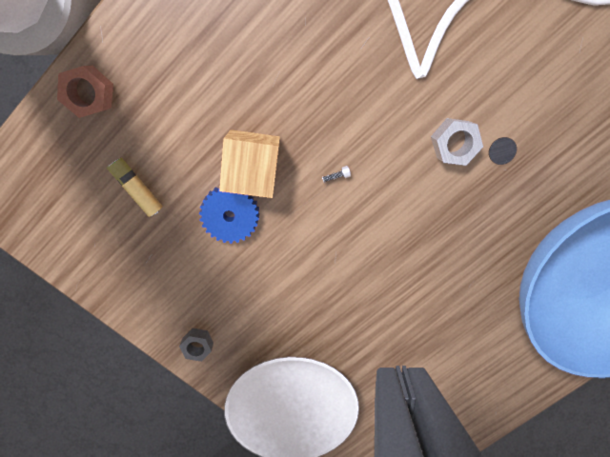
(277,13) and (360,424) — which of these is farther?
(360,424)

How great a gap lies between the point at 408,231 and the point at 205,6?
0.239m

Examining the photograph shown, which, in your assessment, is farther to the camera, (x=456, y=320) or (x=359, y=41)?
(x=456, y=320)

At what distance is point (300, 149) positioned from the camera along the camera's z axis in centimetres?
35.4

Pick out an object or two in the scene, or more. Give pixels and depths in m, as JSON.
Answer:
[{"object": "battery", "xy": [134, 187], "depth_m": 0.347}, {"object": "block", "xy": [249, 163], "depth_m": 0.317}, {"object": "coin", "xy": [502, 150], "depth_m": 0.357}, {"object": "bolt", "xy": [337, 174], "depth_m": 0.355}, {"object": "bowl", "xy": [291, 408], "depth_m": 0.447}, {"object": "gear", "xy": [225, 223], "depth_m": 0.362}]

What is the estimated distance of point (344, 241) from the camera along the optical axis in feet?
1.263

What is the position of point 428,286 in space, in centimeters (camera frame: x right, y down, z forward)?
(11.3, 5.3, 40.4)

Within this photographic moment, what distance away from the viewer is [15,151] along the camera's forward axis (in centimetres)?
34.7

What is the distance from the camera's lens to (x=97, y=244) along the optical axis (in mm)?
378

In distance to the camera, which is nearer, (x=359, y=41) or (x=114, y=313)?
(x=359, y=41)

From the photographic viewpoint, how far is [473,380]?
44.6 centimetres

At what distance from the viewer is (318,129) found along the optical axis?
348 millimetres

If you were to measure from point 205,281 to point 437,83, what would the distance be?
255 mm

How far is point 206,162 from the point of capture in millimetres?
355

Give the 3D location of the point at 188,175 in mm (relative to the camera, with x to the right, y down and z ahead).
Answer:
(-95, -43, 359)

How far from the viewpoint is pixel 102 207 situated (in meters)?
0.366

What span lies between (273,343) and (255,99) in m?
0.225

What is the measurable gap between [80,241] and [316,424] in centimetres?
28.9
